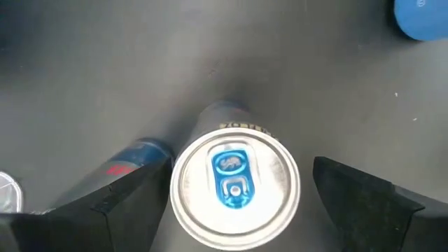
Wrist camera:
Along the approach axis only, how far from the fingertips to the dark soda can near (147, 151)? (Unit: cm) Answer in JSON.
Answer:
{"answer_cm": 7.8}
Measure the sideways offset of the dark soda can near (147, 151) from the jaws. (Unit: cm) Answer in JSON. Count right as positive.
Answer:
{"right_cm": -7.7}
